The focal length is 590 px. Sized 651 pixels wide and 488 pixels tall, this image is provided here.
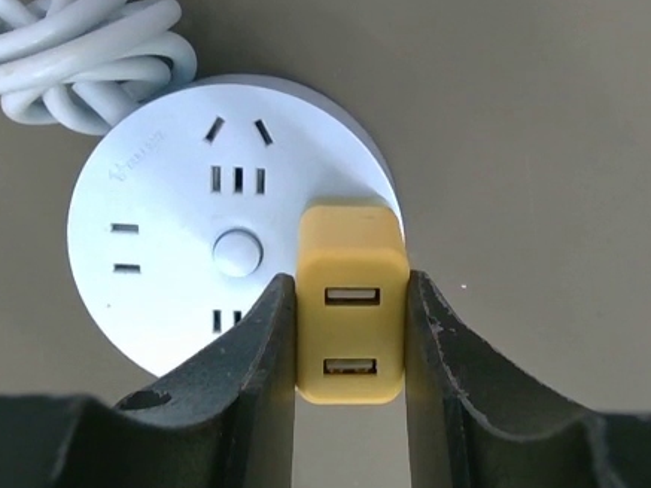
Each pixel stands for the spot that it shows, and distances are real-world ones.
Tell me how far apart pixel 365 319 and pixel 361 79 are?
0.291ft

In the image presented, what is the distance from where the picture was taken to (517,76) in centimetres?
17.9

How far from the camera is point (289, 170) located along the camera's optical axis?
0.536 ft

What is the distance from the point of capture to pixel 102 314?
18.2 cm

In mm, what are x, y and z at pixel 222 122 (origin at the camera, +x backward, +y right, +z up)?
(-159, -28, 33)

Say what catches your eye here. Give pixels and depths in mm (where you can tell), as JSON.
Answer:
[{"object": "coiled grey cord", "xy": [58, 52]}, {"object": "round white socket hub", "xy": [192, 231], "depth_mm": 171}]

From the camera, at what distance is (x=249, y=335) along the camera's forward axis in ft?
0.337

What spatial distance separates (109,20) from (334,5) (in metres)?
0.066

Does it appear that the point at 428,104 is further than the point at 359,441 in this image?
No

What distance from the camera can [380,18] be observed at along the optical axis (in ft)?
0.581

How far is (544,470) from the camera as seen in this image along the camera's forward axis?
4.2 centimetres

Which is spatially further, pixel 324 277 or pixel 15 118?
pixel 15 118

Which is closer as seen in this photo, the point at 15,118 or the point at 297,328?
the point at 297,328

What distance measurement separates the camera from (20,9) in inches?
6.05

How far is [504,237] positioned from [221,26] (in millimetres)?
116

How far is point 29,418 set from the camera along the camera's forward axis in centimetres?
3.6

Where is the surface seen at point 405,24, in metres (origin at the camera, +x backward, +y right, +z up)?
(-0.177, 0.025, 0.069)

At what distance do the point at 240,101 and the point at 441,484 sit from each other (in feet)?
0.377
